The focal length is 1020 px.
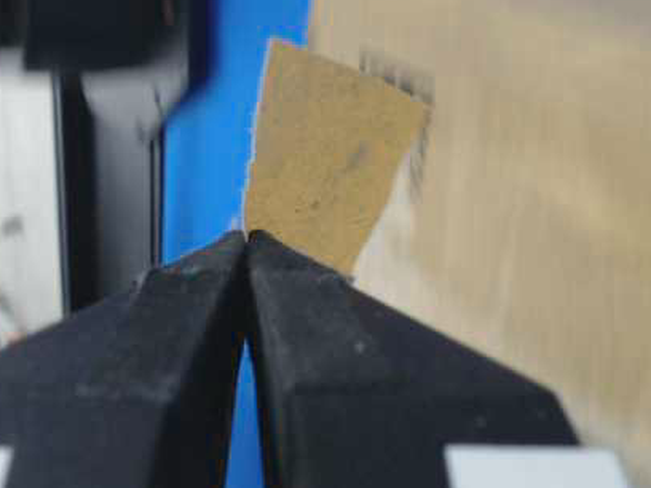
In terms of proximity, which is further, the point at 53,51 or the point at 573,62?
the point at 53,51

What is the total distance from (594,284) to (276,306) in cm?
11.1

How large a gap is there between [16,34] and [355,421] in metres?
0.49

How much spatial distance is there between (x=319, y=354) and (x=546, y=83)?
128 millimetres

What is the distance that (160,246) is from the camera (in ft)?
2.01

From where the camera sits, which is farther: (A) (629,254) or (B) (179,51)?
(B) (179,51)

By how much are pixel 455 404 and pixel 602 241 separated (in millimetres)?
130

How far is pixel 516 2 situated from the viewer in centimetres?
20.6

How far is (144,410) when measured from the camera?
7.2 cm

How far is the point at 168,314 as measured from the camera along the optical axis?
0.327 feet

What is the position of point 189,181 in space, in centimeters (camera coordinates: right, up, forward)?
(-7.6, 3.5, 56.5)

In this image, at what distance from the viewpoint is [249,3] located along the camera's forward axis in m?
0.48

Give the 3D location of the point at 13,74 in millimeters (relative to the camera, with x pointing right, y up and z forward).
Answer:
(-169, 92, 537)

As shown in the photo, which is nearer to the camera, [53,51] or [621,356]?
[621,356]

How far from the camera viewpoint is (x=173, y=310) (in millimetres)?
101

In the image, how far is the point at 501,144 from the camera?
21.5 centimetres

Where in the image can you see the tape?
(329, 158)

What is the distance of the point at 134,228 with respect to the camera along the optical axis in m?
0.64
